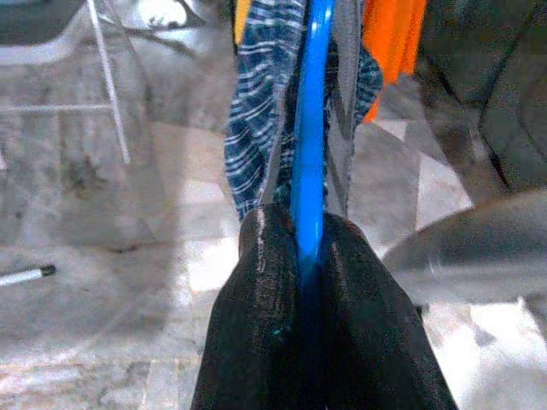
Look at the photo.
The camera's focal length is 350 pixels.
Which one's nearer, the point at (96, 103) or the point at (63, 248)?
The point at (63, 248)

The point at (52, 372) and the point at (466, 167): distance?
Approximately 131.6 cm

Calculate the distance from the point at (378, 301) to the point at (96, 103).
Approximately 141.2 cm

Tell me the distance from the viewpoint to the point at (53, 366).
Approximately 77.8 cm

Does the point at (316, 305) lie farther from the camera than the point at (466, 167)? (Y/N)
N

